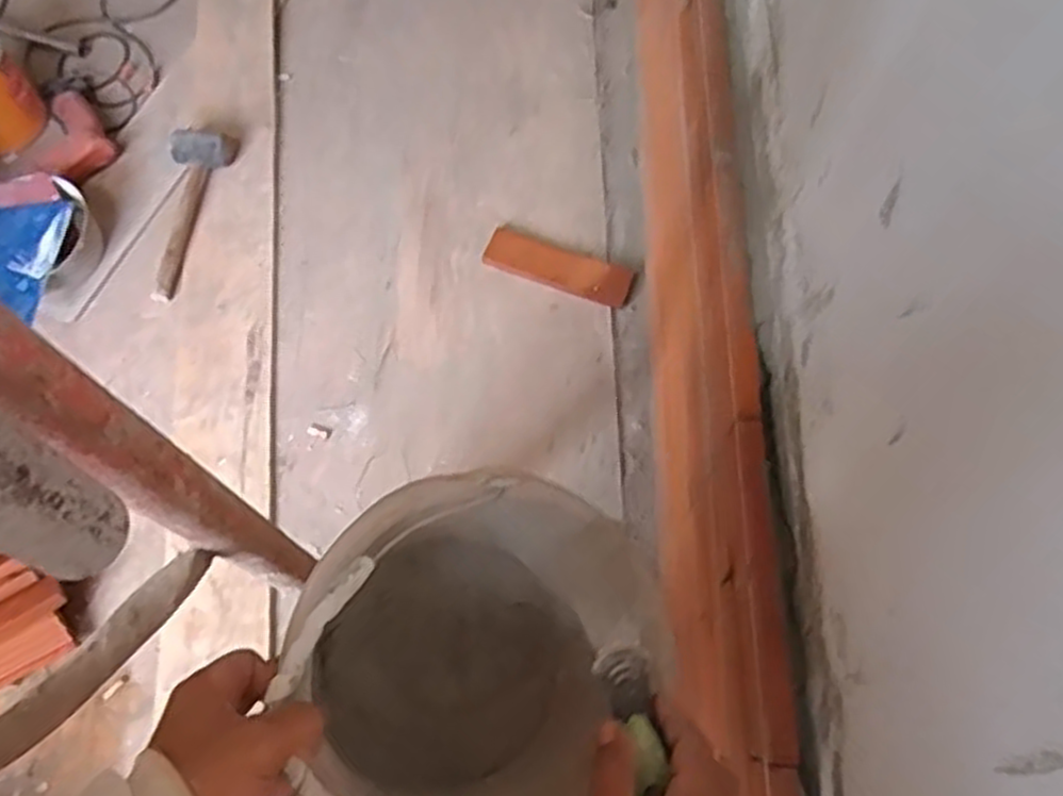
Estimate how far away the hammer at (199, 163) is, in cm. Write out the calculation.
Edge pixels: (188, 127), (169, 301)
Physical size across the line of sight ≈ 28.2 cm
Size in pixels = sqrt((188 - 169)^2 + (301 - 127)^2) = 175 px
Focal length ≈ 820 px
Depth = focal length * physical size / size in pixels = 820 * 28.2 / 175 = 132.1 cm
